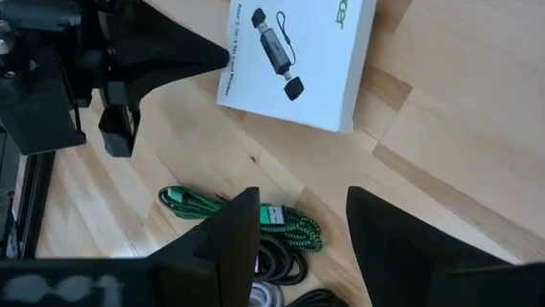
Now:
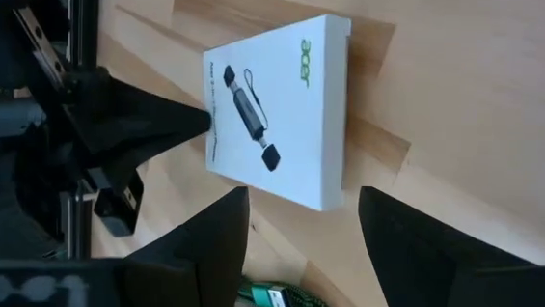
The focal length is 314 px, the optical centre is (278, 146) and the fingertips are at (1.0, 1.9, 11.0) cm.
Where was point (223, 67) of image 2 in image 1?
[252, 9]
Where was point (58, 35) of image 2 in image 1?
out of view
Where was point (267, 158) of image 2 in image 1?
[290, 89]
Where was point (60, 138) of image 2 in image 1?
[88, 45]
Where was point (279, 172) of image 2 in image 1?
[300, 101]
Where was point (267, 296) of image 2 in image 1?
[266, 212]
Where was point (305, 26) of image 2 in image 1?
out of view
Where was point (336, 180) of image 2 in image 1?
[350, 111]
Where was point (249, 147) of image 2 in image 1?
[271, 80]
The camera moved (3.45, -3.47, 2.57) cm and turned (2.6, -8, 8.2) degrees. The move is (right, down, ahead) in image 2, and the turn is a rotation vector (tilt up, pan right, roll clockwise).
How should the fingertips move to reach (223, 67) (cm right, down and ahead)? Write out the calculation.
In image 1: (252, 9)
Lens distortion: small
Without the rotation = (252, 9) rotated by (-2.6, 8, -8.2) degrees = (278, 28)
Parallax in x = 278 - 223 = 55 px
Pixels from centre = 278 - 278 = 0 px
Depth = (focal length * move right - pixels from centre * move ahead) / parallax = (314 * 3.45 - 0 * 2.57) / 55 = (1083.3 - 0) / 55 = 1083.3 / 55 = 19.7 cm
Right of the camera = (x - centre x) * depth / focal length = (223 - 278) * 19.7 / 314 = -3.5 cm
Down from the camera = (y - centre y) * depth / focal length = (67 - 146) * 19.7 / 314 = -5.0 cm
From the fingertips = (right, down, depth) - fingertips = (-3.5, -5.0, 19.7) - (1.0, 1.9, 11.0) = (-4.5, -6.9, 8.7) cm
Between the fingers? no
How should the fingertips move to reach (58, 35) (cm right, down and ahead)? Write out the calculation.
In image 1: out of view, so can't triangulate
Depth: about 17.2 cm
Right of the camera: about -12.2 cm
Down from the camera: about -6.2 cm
From the fingertips = (right, down, depth) - fingertips = (-12.2, -6.2, 17.2) - (1.0, 1.9, 11.0) = (-13.2, -8.1, 6.2) cm
Between the fingers? no
